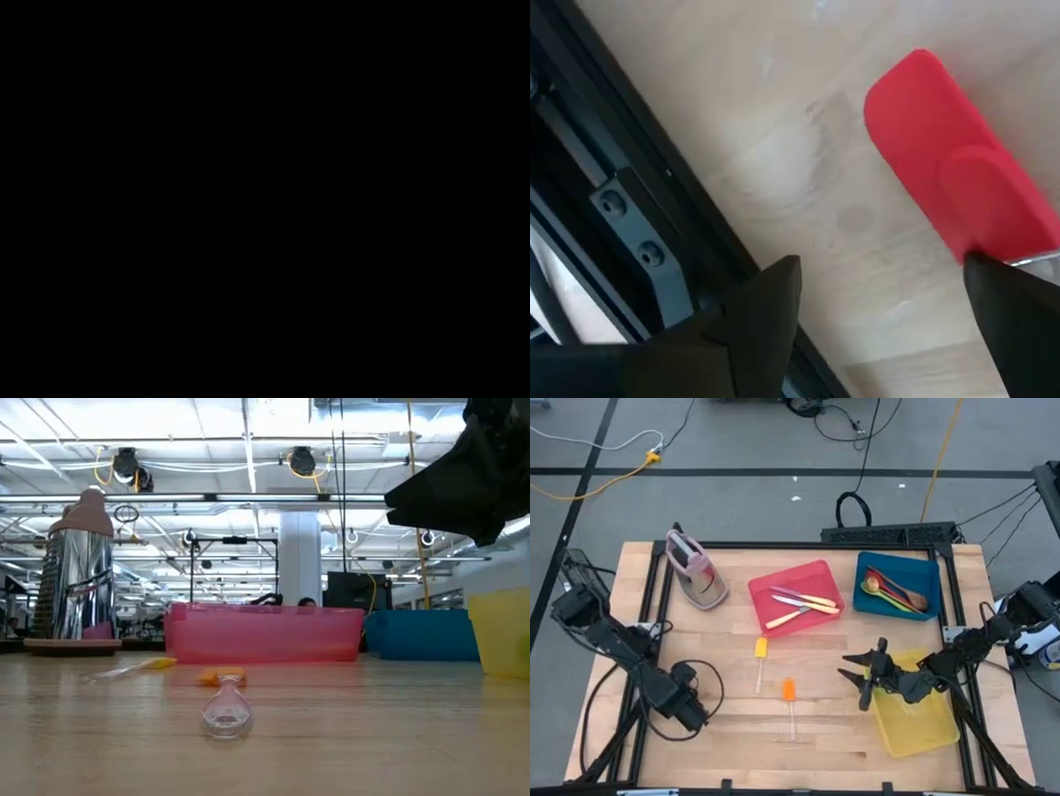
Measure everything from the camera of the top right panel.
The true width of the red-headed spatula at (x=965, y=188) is one inch.
